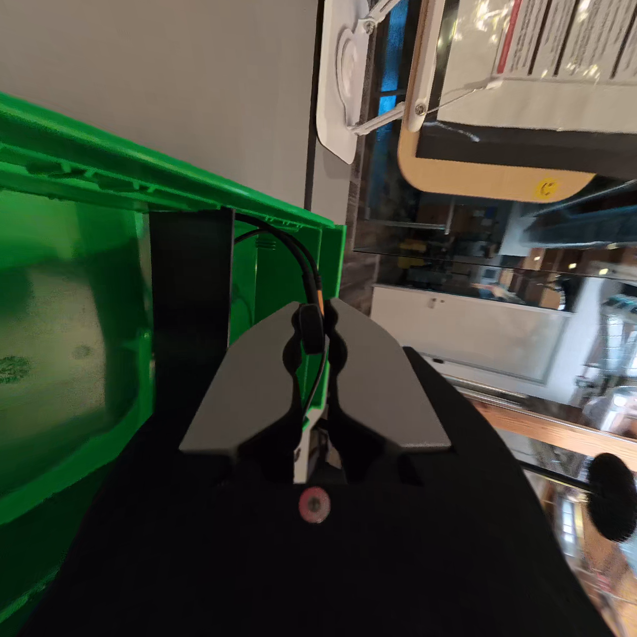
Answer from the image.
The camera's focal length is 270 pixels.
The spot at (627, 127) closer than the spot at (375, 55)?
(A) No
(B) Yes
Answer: B
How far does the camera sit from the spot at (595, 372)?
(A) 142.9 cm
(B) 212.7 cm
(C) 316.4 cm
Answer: C
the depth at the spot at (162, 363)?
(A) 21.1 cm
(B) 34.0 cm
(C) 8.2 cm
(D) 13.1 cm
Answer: A
